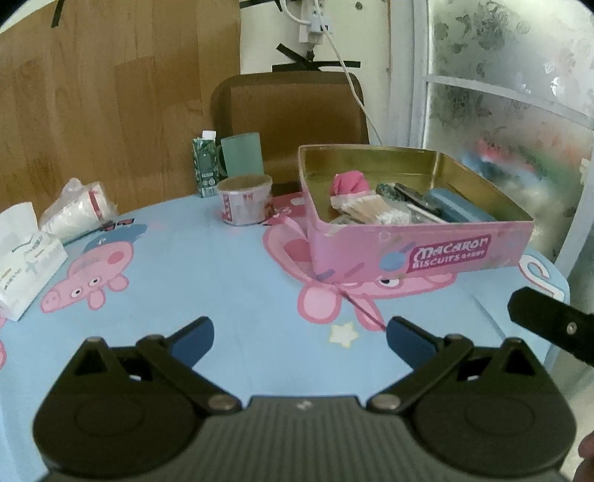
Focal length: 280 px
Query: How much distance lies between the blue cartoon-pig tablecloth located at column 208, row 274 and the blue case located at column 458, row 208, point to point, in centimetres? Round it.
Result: 35 centimetres
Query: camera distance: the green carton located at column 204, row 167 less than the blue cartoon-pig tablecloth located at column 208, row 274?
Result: nope
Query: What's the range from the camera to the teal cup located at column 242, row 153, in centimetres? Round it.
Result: 50 centimetres
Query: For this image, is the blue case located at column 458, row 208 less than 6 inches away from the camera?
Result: nope
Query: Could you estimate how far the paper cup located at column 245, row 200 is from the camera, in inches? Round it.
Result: 14 inches
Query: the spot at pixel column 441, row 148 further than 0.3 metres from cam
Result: yep
